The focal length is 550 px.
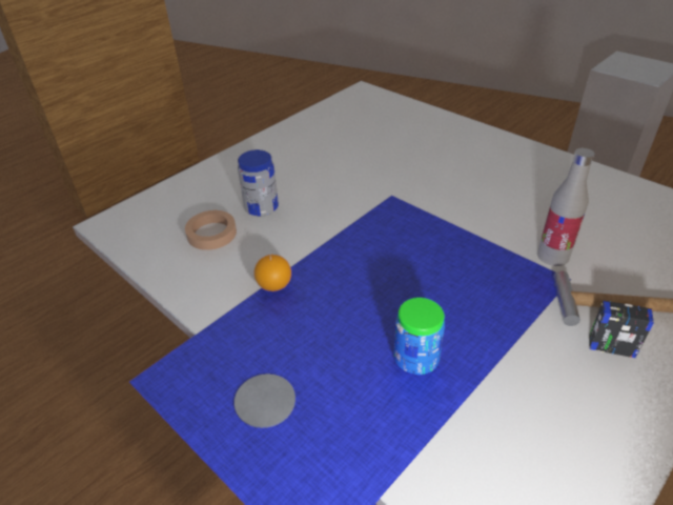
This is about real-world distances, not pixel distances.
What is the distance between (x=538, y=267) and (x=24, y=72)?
1.788m

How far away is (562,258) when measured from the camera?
106.2cm

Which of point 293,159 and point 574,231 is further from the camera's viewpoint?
point 293,159

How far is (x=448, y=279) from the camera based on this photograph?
1.054m

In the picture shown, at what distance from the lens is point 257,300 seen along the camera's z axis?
40.32 inches

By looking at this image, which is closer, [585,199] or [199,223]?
[585,199]

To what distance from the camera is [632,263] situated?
3.526 ft

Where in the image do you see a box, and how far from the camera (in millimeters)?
(620,328), 875 millimeters

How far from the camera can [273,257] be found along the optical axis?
1.018 m

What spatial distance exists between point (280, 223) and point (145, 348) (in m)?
0.794

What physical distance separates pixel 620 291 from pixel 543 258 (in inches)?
5.67

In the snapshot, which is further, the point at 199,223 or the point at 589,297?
the point at 199,223

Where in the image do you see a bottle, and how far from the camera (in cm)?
(566, 213), 99.5 cm

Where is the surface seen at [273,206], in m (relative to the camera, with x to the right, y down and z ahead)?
(-0.139, -0.101, 1.215)

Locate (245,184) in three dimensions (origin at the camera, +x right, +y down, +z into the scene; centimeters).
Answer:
(-19.4, -14.4, 116.4)

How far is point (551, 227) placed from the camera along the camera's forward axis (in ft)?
3.385

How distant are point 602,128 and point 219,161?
150.2 centimetres

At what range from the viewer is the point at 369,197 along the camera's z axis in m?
1.263

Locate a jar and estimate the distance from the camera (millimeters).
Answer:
(258, 182), 1154 millimeters

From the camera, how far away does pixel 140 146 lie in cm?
228.5

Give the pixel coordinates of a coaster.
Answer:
(264, 401)
